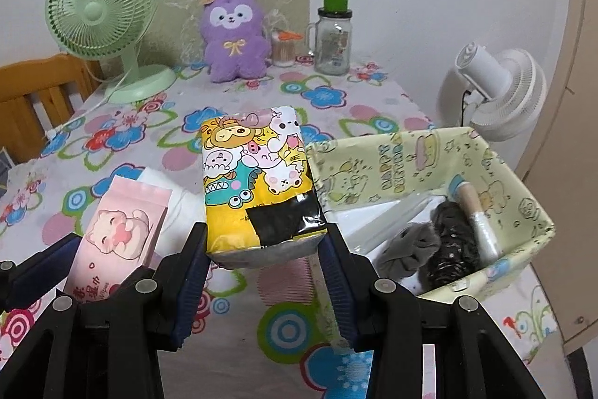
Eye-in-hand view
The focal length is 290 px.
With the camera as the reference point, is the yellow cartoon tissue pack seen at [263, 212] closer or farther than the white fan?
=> closer
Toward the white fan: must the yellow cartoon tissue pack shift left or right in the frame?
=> right
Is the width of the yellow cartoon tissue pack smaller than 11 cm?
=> yes
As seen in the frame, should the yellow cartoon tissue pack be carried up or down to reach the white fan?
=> up
